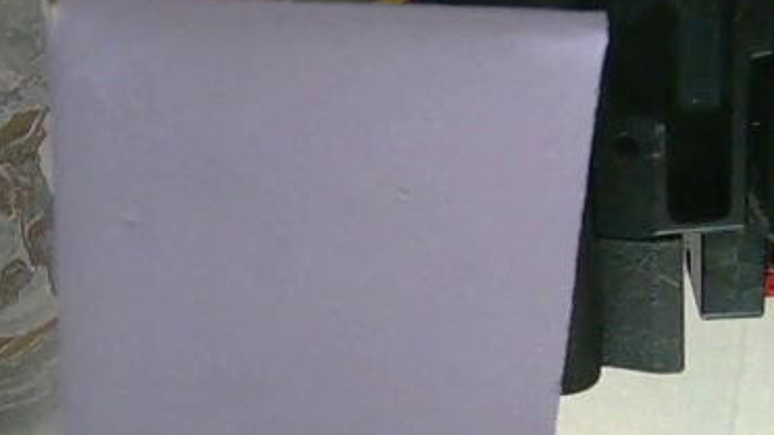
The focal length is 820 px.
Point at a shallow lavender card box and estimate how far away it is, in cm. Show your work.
Position in the image: (323, 200)
Opposite edges: (65, 407), (556, 407)
Apparent size = 556 - 65 = 491 px
Real size ~ 3.7 cm
Distance = focal length * real size / apparent size = 820 * 3.7 / 491 = 6.2 cm
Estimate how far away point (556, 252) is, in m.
0.060
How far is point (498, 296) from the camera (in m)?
0.060
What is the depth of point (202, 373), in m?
0.059
